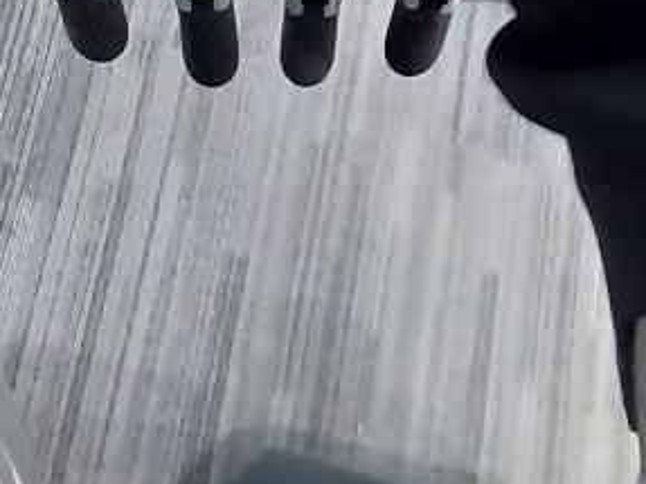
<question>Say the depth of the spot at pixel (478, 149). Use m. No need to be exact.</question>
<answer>0.75m</answer>
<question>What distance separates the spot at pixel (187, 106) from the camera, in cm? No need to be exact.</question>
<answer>60cm</answer>
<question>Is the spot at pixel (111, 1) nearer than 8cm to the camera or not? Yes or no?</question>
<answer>No</answer>
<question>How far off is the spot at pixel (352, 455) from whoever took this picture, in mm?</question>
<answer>675mm</answer>
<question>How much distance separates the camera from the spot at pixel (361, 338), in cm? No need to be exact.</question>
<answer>68cm</answer>
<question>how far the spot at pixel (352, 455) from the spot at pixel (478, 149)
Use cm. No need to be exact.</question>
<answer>35cm</answer>
